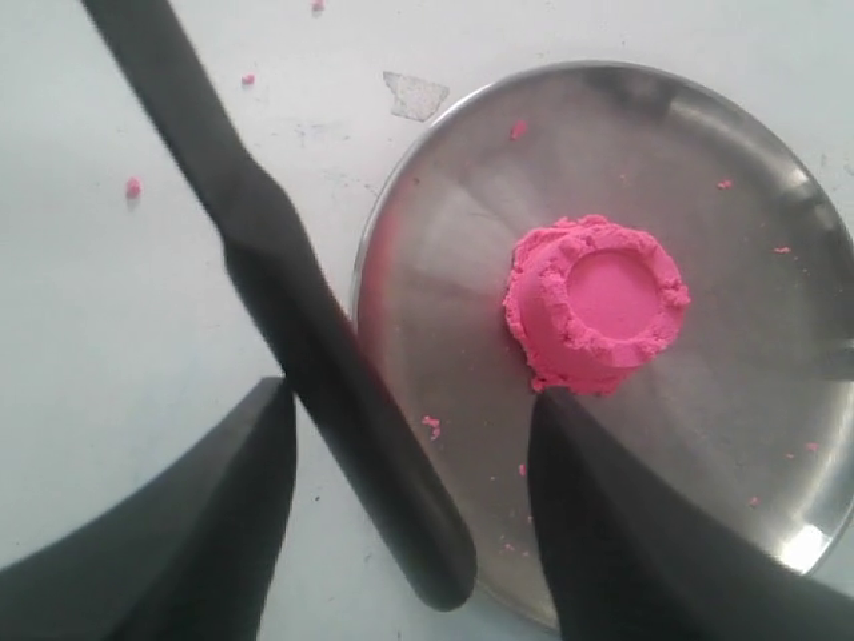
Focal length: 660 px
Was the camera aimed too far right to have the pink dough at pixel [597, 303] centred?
No.

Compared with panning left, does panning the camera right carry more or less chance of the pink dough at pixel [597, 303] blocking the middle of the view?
More.

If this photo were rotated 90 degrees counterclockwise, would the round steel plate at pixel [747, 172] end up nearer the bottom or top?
Top.

